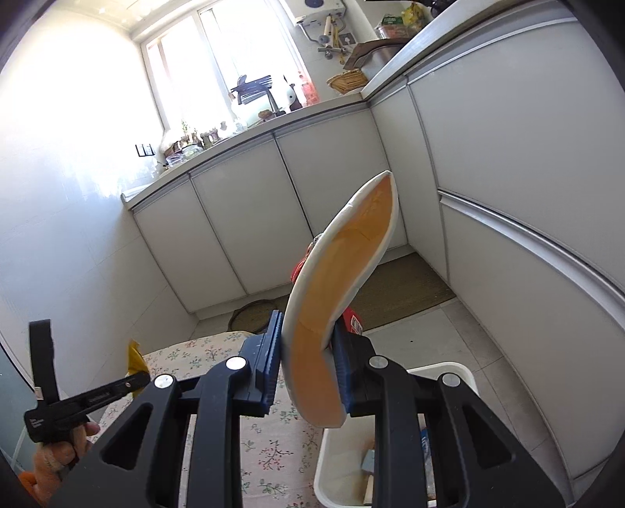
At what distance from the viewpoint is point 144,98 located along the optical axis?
1129mm

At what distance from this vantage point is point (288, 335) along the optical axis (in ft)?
0.32

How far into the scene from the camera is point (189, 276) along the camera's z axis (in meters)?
1.11

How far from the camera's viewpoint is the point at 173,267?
3.564ft

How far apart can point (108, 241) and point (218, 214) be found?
531mm

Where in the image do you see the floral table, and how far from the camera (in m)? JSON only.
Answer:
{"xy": [203, 359], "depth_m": 0.516}

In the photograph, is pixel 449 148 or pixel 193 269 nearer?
pixel 449 148

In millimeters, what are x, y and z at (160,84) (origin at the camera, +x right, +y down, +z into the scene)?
(-1134, -1339, 1218)

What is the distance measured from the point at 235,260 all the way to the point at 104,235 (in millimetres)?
637

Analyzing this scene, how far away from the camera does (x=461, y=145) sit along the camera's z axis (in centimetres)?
37.3

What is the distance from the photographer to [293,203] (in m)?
0.96

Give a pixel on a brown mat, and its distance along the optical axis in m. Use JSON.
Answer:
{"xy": [390, 289], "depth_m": 0.931}

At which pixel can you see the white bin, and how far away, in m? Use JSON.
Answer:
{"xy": [347, 449], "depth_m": 0.313}

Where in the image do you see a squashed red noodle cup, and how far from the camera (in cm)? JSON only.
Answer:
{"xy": [340, 281], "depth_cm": 9.5}

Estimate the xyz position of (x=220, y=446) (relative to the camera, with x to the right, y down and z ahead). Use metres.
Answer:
(-0.021, 0.045, 0.042)

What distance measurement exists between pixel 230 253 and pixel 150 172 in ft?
2.59

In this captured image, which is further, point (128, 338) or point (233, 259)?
point (233, 259)

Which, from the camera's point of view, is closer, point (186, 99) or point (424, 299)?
point (424, 299)

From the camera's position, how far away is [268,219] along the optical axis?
0.99 metres

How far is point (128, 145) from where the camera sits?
976 millimetres

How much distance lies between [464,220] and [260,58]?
159.5 centimetres
